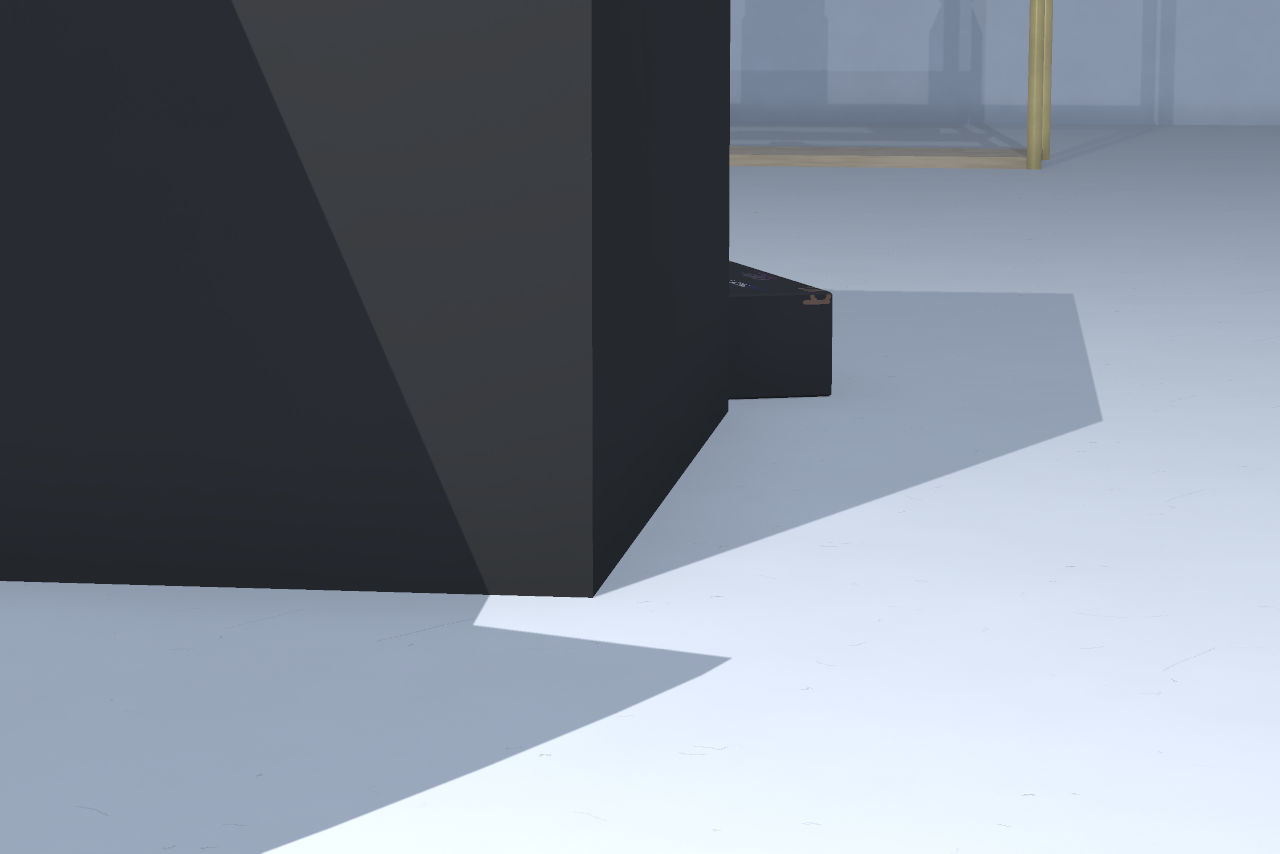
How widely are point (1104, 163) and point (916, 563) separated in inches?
75.35

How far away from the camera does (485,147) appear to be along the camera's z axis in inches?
23.59

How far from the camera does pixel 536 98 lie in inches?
23.47

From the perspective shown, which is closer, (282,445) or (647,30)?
(282,445)

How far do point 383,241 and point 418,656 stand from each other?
0.103 metres

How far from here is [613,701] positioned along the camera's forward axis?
1.698 ft

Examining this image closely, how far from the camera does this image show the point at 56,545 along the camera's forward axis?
24.65 inches

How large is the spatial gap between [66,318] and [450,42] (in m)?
0.109

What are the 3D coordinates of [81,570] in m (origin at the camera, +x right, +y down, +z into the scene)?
(-0.129, 0.033, 0.626)

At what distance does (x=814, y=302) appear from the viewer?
0.934 metres

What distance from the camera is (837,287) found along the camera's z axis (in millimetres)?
1329

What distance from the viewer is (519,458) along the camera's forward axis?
608 mm

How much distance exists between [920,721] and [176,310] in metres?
0.209

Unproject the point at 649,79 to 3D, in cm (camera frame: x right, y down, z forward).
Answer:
(0.2, -8.8, 69.0)

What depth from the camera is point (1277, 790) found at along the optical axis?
0.457m

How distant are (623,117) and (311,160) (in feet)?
0.266

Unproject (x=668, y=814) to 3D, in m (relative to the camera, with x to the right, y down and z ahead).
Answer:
(0.005, 0.063, 0.444)

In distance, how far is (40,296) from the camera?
2.027ft

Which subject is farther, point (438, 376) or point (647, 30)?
point (647, 30)

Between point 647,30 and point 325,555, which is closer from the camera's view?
point 325,555

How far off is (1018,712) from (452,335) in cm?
16.6
